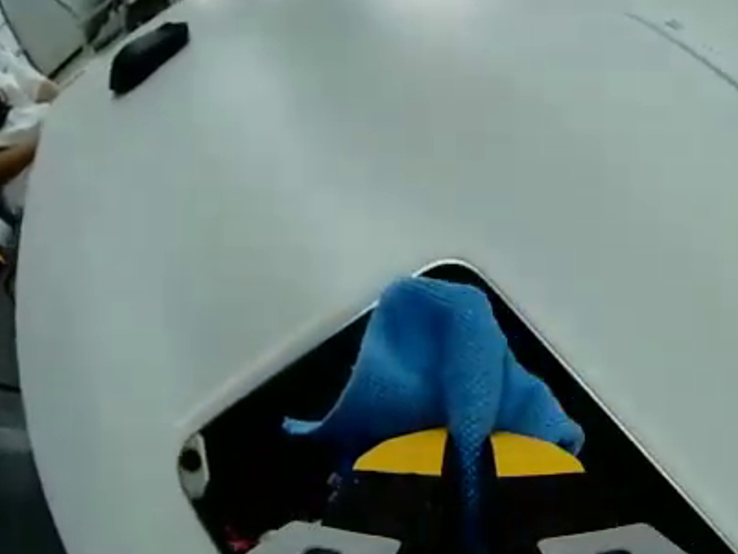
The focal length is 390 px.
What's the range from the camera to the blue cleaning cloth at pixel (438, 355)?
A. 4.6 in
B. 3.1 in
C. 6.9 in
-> A
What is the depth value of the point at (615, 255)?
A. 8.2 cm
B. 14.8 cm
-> B
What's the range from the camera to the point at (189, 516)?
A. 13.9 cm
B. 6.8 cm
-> A
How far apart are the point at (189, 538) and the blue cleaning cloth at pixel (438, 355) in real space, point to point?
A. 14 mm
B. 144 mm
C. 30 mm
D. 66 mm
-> B
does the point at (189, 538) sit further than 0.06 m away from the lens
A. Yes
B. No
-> A
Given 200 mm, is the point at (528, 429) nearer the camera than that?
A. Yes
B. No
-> A
